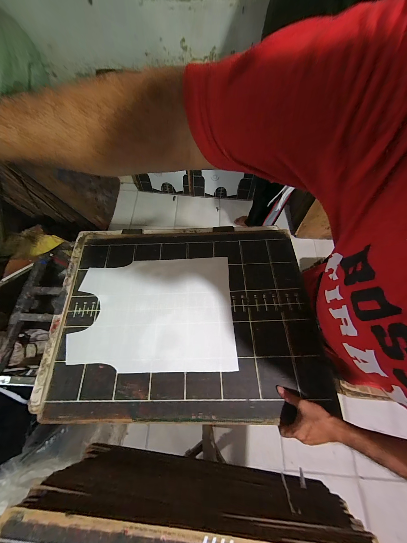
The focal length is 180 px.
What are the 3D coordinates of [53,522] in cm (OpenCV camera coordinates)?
(-31.6, 52.8, 36.0)

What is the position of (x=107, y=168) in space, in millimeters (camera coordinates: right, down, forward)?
(-111, -118, 205)

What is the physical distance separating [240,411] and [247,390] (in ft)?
0.167

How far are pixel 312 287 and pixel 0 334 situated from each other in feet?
3.448

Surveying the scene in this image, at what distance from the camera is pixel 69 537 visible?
0.354 metres

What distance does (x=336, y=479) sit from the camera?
1016 mm

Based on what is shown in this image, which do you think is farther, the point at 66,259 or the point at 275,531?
the point at 66,259

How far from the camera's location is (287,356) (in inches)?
19.79

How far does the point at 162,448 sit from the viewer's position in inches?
38.08

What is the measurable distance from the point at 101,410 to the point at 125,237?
0.549 meters

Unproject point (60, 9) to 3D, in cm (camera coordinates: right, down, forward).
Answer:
(-68.0, -123.7, 85.8)

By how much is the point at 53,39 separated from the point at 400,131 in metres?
1.582

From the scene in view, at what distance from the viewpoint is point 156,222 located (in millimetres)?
1619

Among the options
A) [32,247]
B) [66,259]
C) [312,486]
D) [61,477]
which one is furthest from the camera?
[66,259]

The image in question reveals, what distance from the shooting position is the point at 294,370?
1.593 feet

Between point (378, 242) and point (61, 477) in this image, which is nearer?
point (378, 242)

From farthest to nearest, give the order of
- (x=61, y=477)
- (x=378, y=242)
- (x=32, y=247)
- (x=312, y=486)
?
(x=32, y=247), (x=312, y=486), (x=61, y=477), (x=378, y=242)

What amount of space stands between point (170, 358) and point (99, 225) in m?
1.401

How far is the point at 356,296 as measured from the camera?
25.0cm

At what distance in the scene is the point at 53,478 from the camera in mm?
444

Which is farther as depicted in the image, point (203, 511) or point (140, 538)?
point (203, 511)

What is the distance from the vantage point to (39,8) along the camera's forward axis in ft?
2.642

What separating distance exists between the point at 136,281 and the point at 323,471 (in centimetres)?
151.1
